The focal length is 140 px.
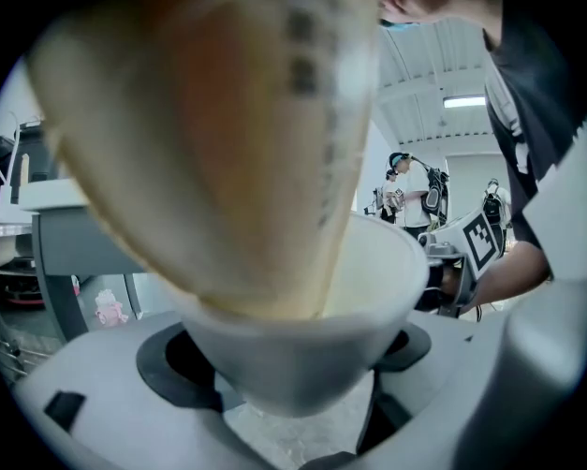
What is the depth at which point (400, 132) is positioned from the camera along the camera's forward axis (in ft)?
7.395

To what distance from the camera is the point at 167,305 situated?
15.94 inches

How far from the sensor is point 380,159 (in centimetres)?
310.0

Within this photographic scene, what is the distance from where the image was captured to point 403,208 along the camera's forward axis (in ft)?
3.327
